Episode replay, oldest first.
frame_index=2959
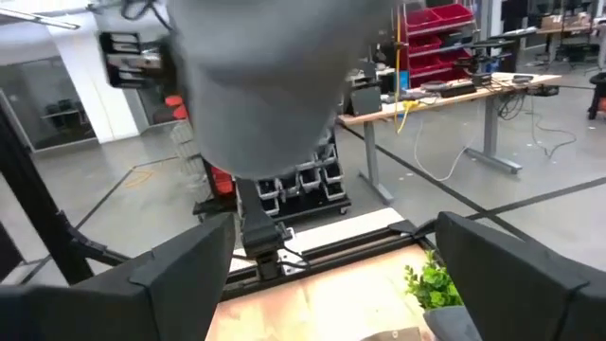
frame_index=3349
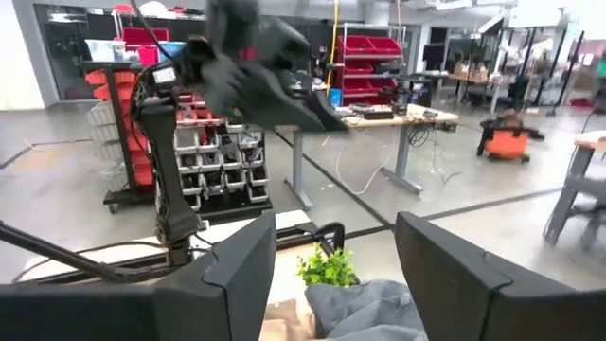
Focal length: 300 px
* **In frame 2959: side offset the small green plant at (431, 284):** 174 mm right
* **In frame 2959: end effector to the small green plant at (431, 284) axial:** 258 mm
